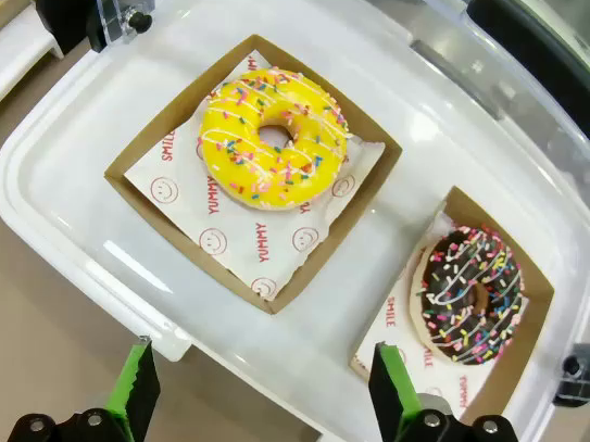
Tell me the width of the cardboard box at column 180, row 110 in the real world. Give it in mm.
135

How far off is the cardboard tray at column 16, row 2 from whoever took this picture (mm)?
246

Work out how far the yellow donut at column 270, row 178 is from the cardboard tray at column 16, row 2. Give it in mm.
265

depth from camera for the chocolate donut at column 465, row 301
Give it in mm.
219

